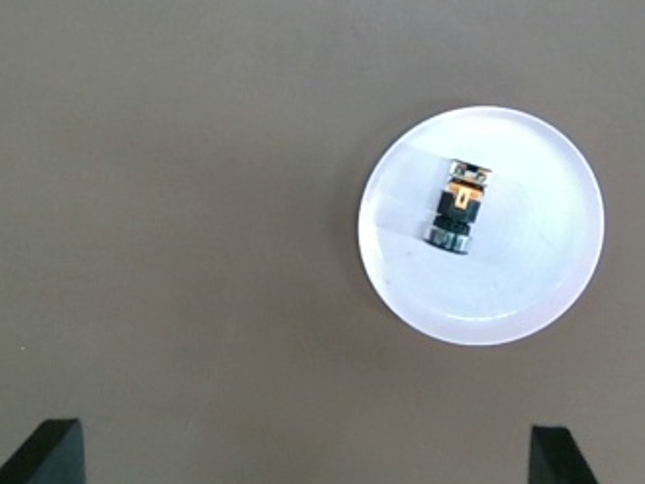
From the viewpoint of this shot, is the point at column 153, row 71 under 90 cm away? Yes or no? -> yes
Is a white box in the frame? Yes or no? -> no
